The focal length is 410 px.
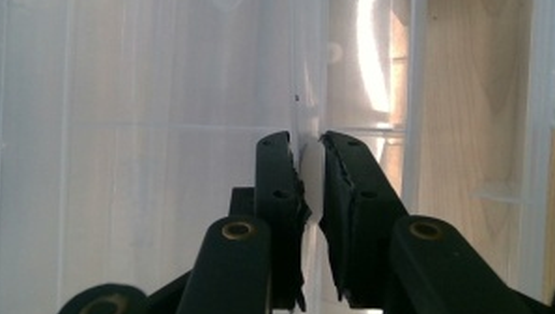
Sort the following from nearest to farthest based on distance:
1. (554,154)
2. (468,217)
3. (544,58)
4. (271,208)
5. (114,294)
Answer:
(114,294), (271,208), (544,58), (554,154), (468,217)

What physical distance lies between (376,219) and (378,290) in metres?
0.015

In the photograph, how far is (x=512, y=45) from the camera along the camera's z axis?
0.757 ft

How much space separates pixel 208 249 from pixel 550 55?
5.53 inches

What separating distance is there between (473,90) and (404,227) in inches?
7.78

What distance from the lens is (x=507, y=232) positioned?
234 mm

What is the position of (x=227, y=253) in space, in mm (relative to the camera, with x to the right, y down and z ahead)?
(-8, 16, 68)

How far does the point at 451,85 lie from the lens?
246 mm

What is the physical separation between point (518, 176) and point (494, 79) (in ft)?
0.187

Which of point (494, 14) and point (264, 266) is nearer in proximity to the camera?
point (264, 266)

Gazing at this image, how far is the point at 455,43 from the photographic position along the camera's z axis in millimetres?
245

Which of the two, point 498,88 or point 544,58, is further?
point 498,88

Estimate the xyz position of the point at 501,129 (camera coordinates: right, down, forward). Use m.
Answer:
(0.128, -0.016, 0.234)

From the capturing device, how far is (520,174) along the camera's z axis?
0.755 feet

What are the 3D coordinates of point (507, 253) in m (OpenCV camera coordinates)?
(0.130, 0.054, 0.234)

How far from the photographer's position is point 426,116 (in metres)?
0.253

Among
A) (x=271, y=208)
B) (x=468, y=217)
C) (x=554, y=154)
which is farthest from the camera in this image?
(x=468, y=217)

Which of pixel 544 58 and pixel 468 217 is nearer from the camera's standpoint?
pixel 544 58

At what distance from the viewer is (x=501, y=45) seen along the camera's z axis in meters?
0.233

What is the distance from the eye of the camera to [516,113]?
23.0 centimetres

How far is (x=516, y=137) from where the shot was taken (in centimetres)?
23.1

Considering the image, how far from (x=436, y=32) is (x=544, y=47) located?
112 mm
